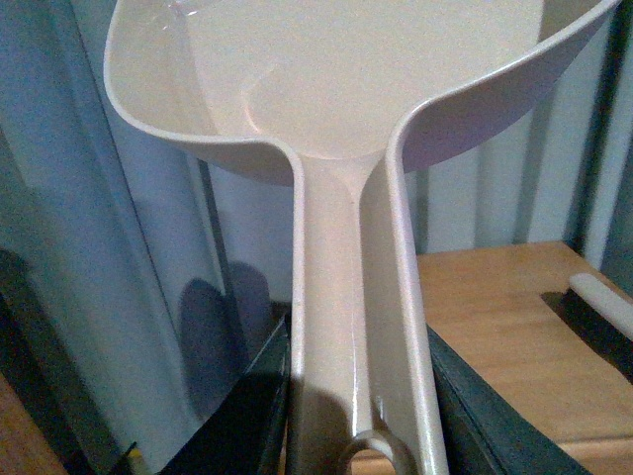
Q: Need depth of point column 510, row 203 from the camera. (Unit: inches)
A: It's about 28.3 in away.
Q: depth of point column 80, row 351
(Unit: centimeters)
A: The camera is 75.7 cm from point column 80, row 351.
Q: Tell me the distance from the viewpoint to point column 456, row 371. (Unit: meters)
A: I'd say 0.074 m.
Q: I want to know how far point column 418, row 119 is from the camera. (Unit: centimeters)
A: I'd estimate 9.7 cm.
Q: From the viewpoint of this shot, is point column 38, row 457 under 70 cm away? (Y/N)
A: Y.
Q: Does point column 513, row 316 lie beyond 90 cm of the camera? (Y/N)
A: N.
